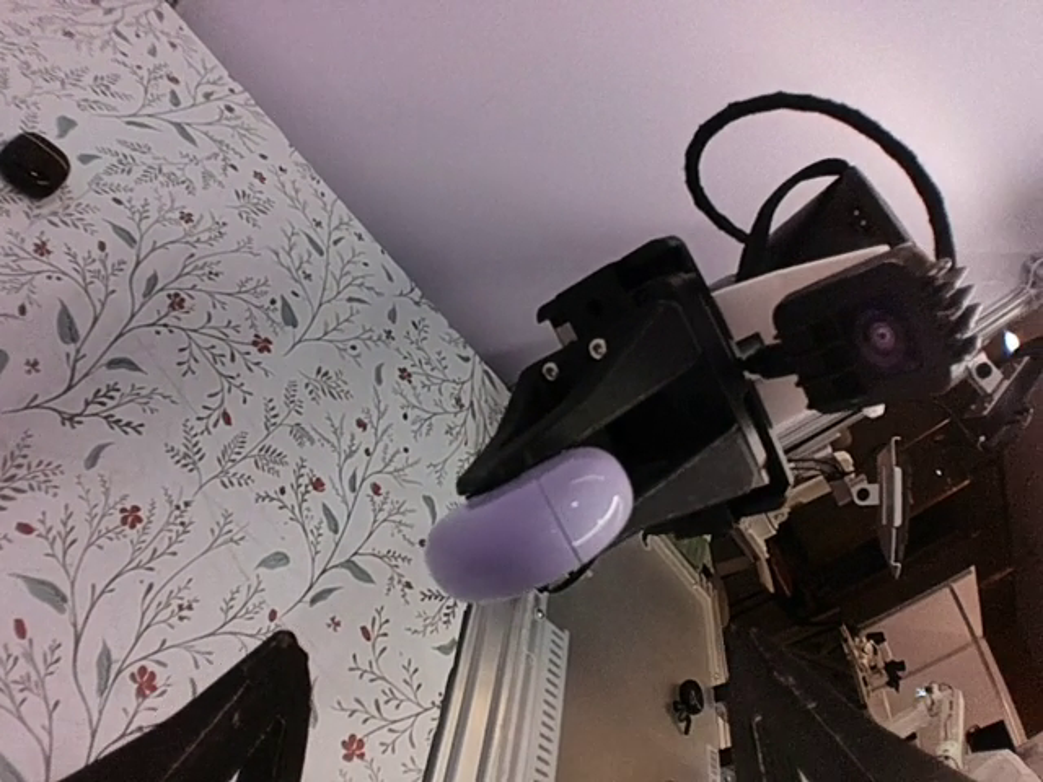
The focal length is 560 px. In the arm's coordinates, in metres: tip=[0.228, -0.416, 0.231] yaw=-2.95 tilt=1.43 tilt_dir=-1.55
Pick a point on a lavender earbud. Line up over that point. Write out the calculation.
Lavender earbud: at (519, 536)
Where the gripper would land: (143, 738)
Gap right in the picture: about -0.010 m, after correcting for the viewing angle (in raw pixels, the point is right of the landing spot)
Gap up in the picture: about 0.020 m
Picture right, in the arm's axes = (cos(yaw), sin(yaw)) = (cos(-2.95), sin(-2.95)) = (-0.982, -0.190)
Picture up, in the arm's axes = (-sin(yaw), cos(yaw)) = (0.190, -0.982)
Move = gap right * picture right + gap up * picture up = -0.010 * (-0.982, -0.190) + 0.020 * (0.190, -0.982) = (0.014, -0.018) m
New position = tip + move = (0.228, -0.416) + (0.014, -0.018) = (0.242, -0.434) m
Length of the move = sqrt(0.014^2 + (-0.018)^2) = 0.023 m
Already lined up (within 0.02 m)? 0.023 >= 0.02, so no
